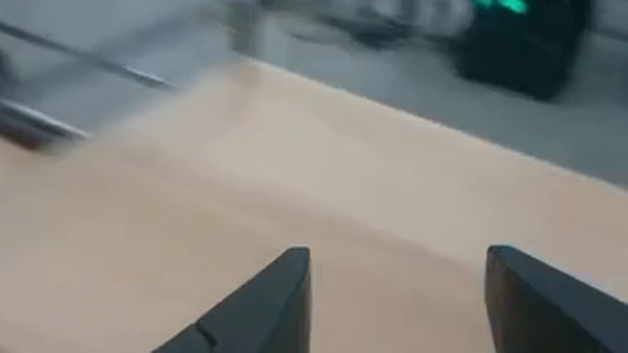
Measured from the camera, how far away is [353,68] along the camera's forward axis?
2.718 m

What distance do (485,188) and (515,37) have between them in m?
2.498

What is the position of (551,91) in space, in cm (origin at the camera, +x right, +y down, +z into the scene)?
(105.7, -37.9, 259.5)

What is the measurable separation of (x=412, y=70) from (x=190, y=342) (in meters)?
2.769

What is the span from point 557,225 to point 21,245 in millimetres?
191

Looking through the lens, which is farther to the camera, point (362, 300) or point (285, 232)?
point (285, 232)

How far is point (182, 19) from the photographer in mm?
3051

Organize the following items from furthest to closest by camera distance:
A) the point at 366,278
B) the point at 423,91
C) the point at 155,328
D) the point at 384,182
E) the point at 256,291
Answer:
the point at 423,91
the point at 384,182
the point at 366,278
the point at 155,328
the point at 256,291

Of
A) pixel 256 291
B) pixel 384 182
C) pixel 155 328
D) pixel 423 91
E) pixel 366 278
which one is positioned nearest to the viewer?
pixel 256 291

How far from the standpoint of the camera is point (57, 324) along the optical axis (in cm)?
17.1

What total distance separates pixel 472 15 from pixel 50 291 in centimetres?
261.0

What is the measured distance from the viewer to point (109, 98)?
2.367 meters

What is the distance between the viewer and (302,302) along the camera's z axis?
9.2 cm

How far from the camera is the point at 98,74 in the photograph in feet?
8.305

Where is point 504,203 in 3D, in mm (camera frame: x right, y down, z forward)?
(77, 11, 238)

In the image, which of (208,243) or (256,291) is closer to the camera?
(256,291)

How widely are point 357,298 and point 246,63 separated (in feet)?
0.561

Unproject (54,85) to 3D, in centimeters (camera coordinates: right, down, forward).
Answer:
(-103.2, -36.3, 241.4)

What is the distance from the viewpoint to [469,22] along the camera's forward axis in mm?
2583

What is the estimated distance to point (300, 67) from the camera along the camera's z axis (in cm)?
269.4

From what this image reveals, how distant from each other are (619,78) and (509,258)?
10.561ft

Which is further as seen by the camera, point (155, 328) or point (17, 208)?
point (17, 208)

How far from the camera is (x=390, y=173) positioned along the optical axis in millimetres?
248
